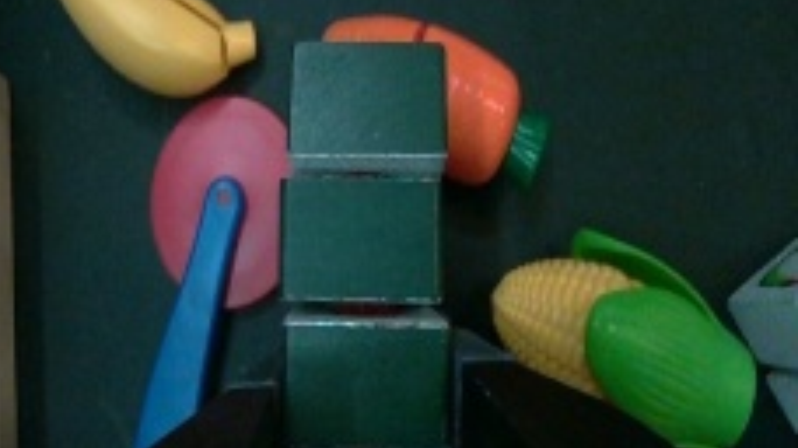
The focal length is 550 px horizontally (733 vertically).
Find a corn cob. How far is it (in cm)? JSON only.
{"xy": [575, 316], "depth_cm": 16.2}
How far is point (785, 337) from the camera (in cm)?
16.7
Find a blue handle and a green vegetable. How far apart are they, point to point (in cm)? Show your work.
Blue handle: pixel (215, 204), depth ≈ 19.3 cm
Green vegetable: pixel (673, 372), depth ≈ 14.9 cm
Offset across the image ≈ 14.2 cm
Depth offset = 19.3 - 14.9 = 4.4 cm
Straight-line distance = √(offset across the image² + depth offset²) = √(14.2² + 4.4²) = 14.9 cm
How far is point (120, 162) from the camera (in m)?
0.211
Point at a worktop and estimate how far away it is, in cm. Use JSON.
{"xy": [113, 309], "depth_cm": 21.0}
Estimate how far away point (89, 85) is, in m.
0.213
